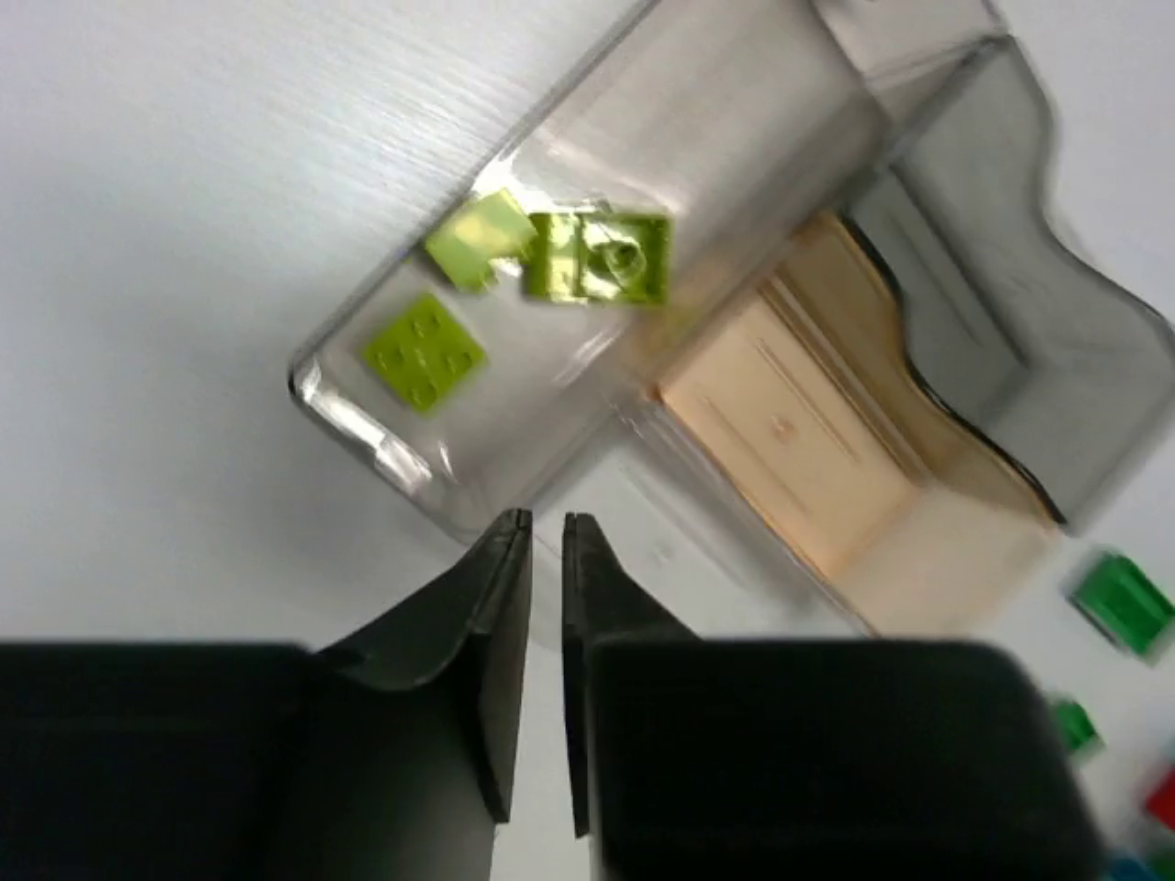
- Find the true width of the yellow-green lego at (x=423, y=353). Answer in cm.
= 3.2
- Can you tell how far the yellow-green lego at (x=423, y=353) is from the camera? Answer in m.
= 0.244
